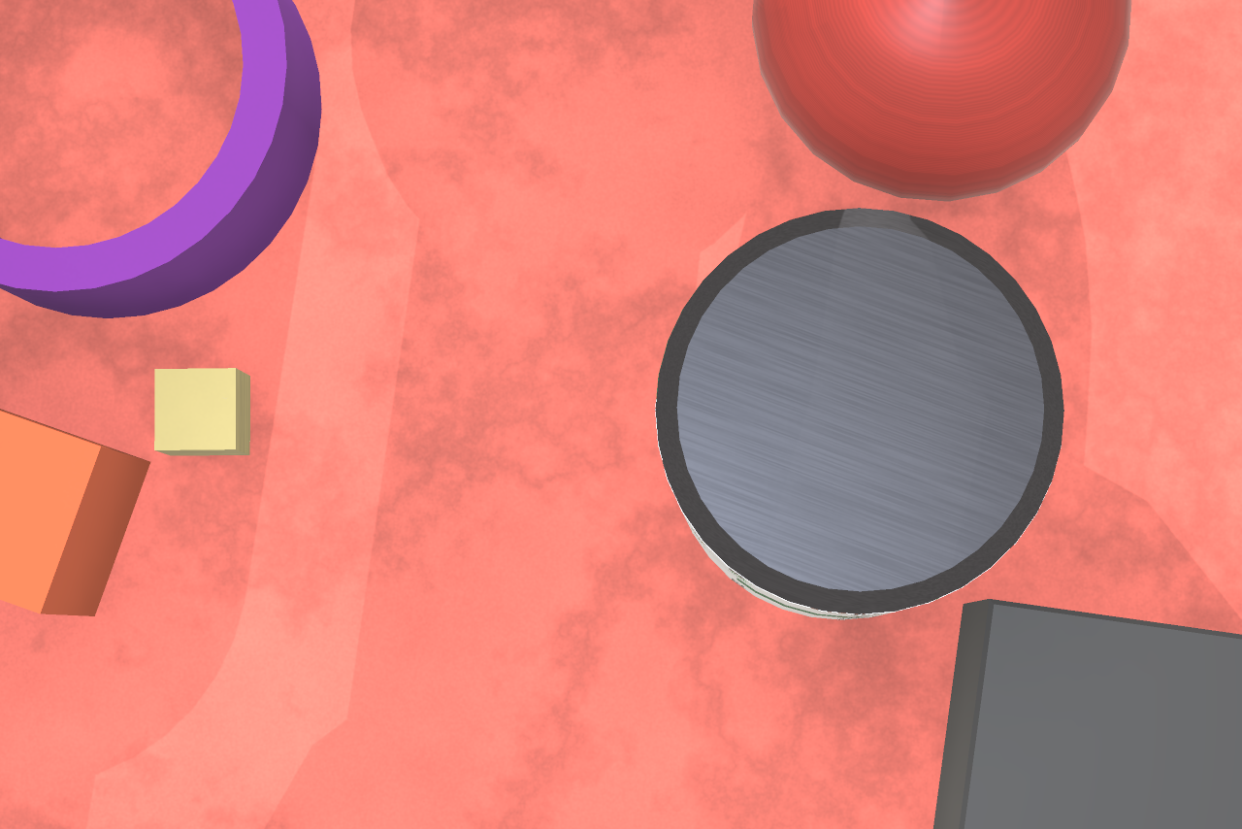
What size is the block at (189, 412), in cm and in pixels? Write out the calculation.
Actual size ≈ 2.1 cm
Edges: (154, 412), (249, 412)
Size in the image = 249 - 154 = 95 px
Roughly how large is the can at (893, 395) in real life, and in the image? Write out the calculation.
Actual size ≈ 7.3 cm
Edges: (675, 496), (1044, 326)
Size in the image = √((1044 - 675)² + (496 - 326)²) = 406 px
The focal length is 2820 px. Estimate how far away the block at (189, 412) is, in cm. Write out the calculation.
Distance from the camera = focal length × actual size / size in the image = 2820 × 2.1 / 95 = 62.3 cm
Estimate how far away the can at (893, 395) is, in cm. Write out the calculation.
Distance from the camera = focal length × actual size / size in the image = 2820 × 7.3 / 406 = 50.7 cm
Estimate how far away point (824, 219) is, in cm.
51.3
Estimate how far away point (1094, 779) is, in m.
0.541
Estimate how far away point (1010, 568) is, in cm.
61.4
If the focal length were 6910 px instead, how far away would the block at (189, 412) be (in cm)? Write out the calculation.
Distance from the camera = focal length × actual size / size in the image = 6910 × 2.1 / 95 = 152.7 cm
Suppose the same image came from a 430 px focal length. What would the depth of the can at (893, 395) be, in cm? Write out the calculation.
Distance from the camera = focal length × actual size / size in the image = 430 × 7.3 / 406 = 7.7 cm
